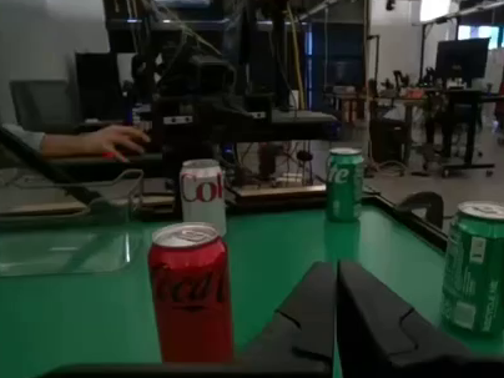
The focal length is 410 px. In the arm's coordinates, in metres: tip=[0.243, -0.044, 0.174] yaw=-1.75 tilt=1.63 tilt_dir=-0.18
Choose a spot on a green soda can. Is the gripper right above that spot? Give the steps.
Green soda can: at (485, 232)
Going straight down, the gripper lands: below the image
Error right in the image ≈ 0.164 m
Error up in the image ≈ 0.238 m
Image right, in the arm's axes = (cos(yaw), sin(yaw)) = (cos(-1.75), sin(-1.75)) = (-0.178, -0.984)
Image up, in the arm's axes = (-sin(yaw), cos(yaw)) = (0.984, -0.178)
Move = error right × image right + error up × image up = 0.164 × (-0.178, -0.984) + 0.238 × (0.984, -0.178) = (0.205, -0.204) m
New position = tip + move = (0.243, -0.044) + (0.205, -0.204) = (0.448, -0.248) m
Distance to move = √(0.205² + (-0.204)²) = 0.289 m
Lined up (within 0.02 m)? 0.289 ≥ 0.02, so no
